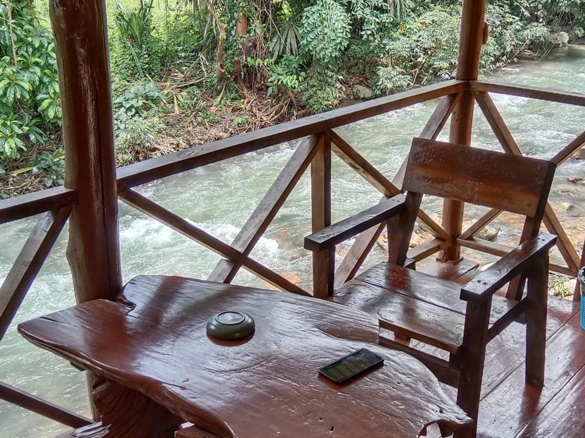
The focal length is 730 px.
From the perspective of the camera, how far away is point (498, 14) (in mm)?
10542

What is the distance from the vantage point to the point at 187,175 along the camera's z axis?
7840 mm

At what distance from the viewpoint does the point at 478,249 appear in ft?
11.7

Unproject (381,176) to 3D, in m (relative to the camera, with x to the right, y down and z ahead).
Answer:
(0.38, -0.18, 3.10)

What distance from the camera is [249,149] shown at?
8.39 ft

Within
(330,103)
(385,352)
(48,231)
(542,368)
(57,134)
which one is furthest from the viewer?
(330,103)

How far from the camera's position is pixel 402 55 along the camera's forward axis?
31.7 feet

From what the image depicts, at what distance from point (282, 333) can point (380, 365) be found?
284mm

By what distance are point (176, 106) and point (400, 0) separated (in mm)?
3233

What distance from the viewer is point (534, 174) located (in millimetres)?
2479

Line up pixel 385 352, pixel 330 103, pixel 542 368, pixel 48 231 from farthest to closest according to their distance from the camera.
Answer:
pixel 330 103
pixel 542 368
pixel 48 231
pixel 385 352

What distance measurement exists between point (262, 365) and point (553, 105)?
836 cm

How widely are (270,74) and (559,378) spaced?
23.4ft

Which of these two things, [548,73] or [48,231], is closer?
[48,231]

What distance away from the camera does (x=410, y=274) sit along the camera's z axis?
2.68 meters

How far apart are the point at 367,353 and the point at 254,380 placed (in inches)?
10.7

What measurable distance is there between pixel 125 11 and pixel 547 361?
7731 mm

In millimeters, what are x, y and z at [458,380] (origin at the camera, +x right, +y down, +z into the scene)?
(519, 506, 2232)

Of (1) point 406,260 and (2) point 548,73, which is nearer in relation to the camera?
(1) point 406,260

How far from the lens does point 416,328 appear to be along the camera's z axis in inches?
89.5

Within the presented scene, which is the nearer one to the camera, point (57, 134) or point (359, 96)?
point (57, 134)

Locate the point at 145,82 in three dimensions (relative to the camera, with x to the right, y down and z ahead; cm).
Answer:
(-173, -162, 910)

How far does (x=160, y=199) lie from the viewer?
720cm
